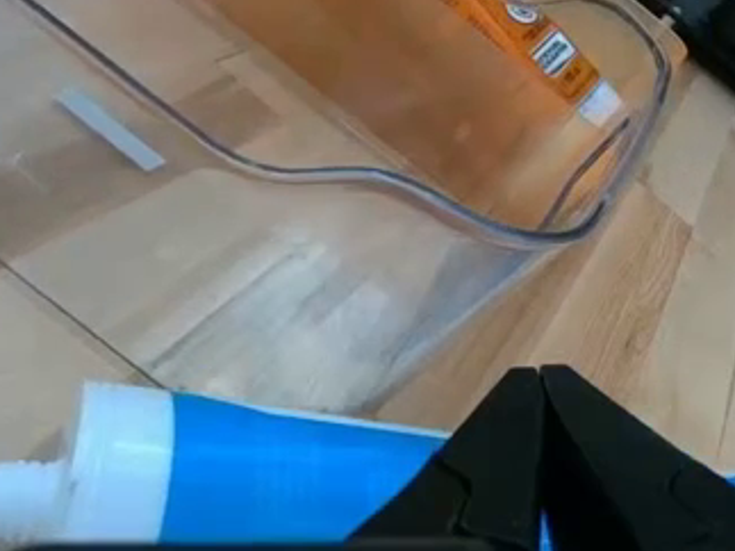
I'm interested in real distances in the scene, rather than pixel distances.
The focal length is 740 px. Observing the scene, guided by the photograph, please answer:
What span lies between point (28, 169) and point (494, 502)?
21.0cm

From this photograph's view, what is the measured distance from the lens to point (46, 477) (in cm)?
15.1

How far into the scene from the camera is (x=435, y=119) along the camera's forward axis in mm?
319

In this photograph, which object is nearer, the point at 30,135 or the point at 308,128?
the point at 30,135

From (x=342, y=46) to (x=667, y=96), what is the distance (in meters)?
0.34

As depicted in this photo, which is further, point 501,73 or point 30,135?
point 501,73

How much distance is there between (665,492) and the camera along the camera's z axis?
64 mm

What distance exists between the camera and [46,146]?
0.799ft

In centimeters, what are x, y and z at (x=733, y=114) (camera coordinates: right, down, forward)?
(31.7, -14.0, 59.9)

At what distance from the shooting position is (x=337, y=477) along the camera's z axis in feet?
0.53

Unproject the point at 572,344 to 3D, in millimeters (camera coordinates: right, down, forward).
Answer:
(86, 29, 301)

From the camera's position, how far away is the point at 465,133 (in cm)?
31.5

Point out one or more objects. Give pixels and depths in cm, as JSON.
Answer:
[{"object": "paired blue tubes", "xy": [269, 486], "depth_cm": 15.6}]

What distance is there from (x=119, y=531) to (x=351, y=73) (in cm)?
23.1

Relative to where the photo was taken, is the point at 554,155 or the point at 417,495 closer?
the point at 417,495

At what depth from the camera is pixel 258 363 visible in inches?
8.90

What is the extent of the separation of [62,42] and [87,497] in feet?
0.62

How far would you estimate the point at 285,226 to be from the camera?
0.878 ft
